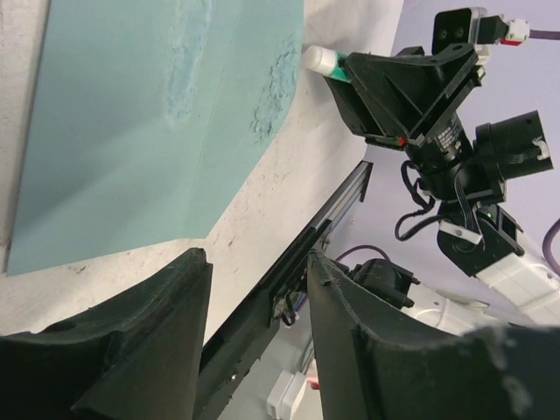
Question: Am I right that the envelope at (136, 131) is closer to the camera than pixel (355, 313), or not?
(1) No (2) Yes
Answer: (1)

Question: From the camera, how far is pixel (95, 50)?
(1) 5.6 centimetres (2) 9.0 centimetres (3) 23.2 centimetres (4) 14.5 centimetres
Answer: (4)

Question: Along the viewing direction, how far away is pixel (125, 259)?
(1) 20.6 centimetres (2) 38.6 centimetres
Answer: (1)

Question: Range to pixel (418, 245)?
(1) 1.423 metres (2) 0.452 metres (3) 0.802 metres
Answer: (3)

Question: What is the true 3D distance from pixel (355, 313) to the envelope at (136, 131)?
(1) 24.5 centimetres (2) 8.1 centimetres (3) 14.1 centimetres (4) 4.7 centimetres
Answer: (3)

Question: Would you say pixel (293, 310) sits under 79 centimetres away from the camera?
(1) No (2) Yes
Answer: (2)

